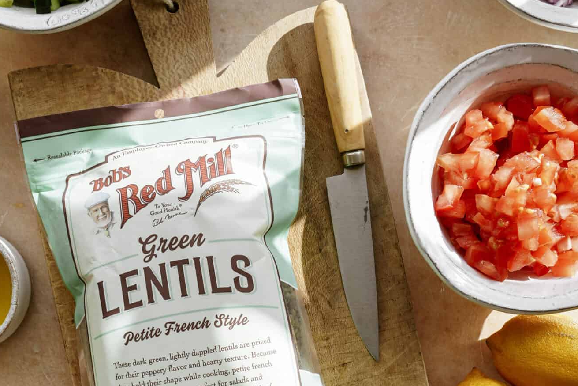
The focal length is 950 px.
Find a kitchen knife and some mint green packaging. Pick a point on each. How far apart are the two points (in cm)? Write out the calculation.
Kitchen knife: at (351, 175), depth ≈ 61.5 cm
Mint green packaging: at (184, 280), depth ≈ 56.5 cm
Difference across the image ≈ 12.7 cm
Depth difference = 61.5 − 56.5 = 5.0 cm
Straight-line distance = √(difference across the image² + depth difference²) = √(12.7² + 5.0²) = 13.6 cm
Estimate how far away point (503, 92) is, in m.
0.59
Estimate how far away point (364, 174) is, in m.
0.62
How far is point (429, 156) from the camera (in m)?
0.58
